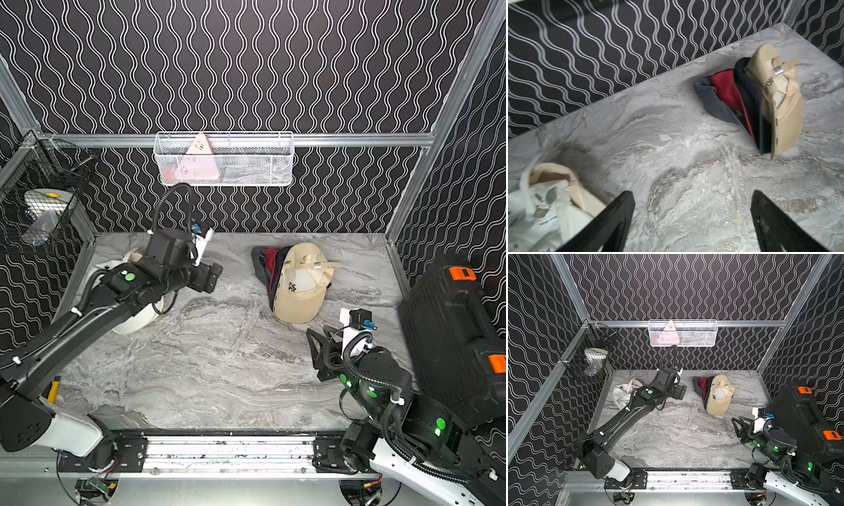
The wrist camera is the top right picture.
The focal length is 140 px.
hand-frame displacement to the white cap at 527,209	13.3 inches left, 7.7 inches down, 4.6 inches forward
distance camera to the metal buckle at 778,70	14.4 inches
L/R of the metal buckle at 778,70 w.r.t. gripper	right
